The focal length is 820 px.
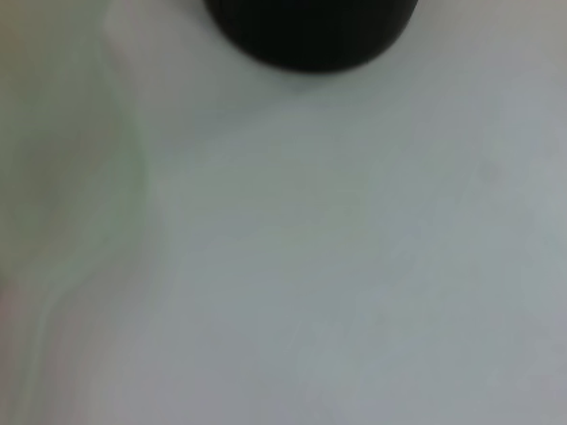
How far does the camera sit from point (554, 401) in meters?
0.267

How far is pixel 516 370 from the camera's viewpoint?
269 millimetres

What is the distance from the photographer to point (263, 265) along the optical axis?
0.273m

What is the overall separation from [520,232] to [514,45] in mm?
74

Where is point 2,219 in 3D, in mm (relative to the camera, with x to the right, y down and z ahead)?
(-92, 2, 271)

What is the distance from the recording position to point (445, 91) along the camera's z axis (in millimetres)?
302

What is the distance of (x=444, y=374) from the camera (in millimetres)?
267

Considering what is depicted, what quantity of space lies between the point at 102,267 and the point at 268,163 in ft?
0.219

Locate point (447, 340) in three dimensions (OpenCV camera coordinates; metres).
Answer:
(0.053, 0.042, 0.270)

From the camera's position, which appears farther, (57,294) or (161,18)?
(161,18)

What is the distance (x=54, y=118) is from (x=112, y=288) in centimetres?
6.5

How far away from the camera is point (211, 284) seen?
26.9 cm

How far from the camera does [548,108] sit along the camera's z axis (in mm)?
304

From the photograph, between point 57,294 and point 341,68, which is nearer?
point 57,294

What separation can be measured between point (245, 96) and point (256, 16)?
0.099 feet

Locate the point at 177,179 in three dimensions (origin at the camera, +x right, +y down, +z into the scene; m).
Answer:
(-0.036, -0.011, 0.281)

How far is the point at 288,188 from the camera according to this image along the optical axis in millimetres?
283

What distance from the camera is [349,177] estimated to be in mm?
287

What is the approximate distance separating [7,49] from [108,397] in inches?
5.02

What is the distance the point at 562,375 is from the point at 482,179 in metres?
0.071

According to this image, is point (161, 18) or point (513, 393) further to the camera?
point (161, 18)
